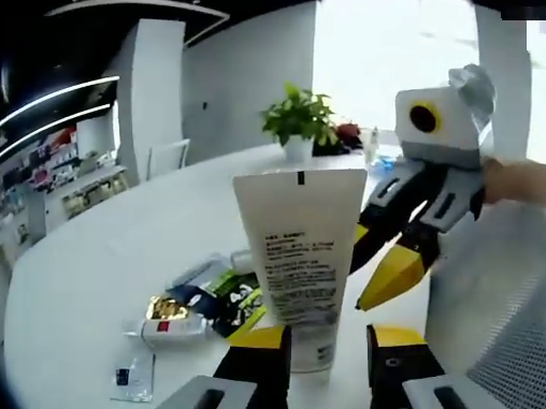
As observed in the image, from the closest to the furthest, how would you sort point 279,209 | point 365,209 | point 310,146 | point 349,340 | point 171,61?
point 279,209 → point 365,209 → point 349,340 → point 310,146 → point 171,61

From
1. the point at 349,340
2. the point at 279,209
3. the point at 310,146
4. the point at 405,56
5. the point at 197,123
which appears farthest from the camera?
the point at 197,123

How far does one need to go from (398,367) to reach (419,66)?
2501mm

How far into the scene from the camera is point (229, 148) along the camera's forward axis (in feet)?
9.655

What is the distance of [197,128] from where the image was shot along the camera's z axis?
3.089m

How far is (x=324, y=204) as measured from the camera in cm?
9.8

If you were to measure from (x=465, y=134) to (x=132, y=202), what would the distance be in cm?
90.9

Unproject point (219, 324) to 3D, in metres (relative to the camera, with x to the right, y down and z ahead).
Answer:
(-0.068, 0.136, 0.234)

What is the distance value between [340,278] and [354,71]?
2.476 m

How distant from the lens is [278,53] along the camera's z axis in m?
2.247

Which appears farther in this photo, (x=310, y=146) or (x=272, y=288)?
(x=310, y=146)

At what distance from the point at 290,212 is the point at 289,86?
1.078 m

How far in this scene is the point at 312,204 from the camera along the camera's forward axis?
0.322ft

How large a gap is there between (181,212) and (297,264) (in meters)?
0.544

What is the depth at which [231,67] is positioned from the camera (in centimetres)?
255.7

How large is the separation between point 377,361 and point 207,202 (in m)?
0.616

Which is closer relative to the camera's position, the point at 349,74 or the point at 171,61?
the point at 349,74

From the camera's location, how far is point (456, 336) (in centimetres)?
16.3

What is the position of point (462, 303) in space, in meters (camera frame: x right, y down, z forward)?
(0.240, 0.126, 0.197)

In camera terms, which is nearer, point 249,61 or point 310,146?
point 310,146

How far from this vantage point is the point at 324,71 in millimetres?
2140

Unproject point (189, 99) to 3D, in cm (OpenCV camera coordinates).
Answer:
(-131.5, -157.5, 301.1)

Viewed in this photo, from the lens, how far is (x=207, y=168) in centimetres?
108.7
